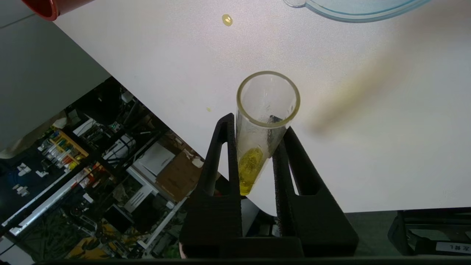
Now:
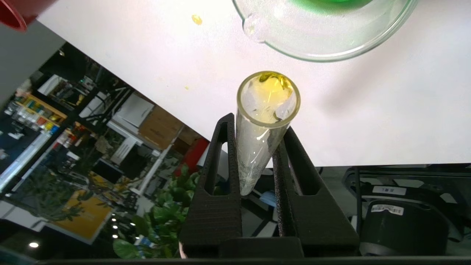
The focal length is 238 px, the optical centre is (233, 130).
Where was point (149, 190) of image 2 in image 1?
[157, 248]
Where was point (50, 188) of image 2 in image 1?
[58, 232]
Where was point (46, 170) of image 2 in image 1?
[59, 211]
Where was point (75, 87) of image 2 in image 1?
[105, 131]
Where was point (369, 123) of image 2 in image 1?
[431, 140]
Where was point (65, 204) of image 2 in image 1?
[69, 252]
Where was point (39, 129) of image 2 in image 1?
[63, 168]
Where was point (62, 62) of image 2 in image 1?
[98, 106]
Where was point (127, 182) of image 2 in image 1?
[136, 235]
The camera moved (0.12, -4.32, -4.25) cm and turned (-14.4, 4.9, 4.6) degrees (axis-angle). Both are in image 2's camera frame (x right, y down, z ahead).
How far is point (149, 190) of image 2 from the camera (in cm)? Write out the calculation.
Same point in image 1: (157, 248)
Lens distortion: small
Corrected for the turn = (157, 248) rotated by (14.4, -4.9, -4.6) degrees = (149, 189)
Disparity in y = 189 − 190 = -1 px, too small to triangulate
Estimated depth ≈ 319.8 cm
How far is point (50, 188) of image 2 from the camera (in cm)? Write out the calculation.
Same point in image 1: (58, 232)
Lens distortion: small
Corrected for the turn = (58, 232) rotated by (14.4, -4.9, -4.6) degrees = (47, 185)
Disparity in x = 47 − 50 = -3 px, too small to triangulate
Estimated depth ≈ 312.2 cm
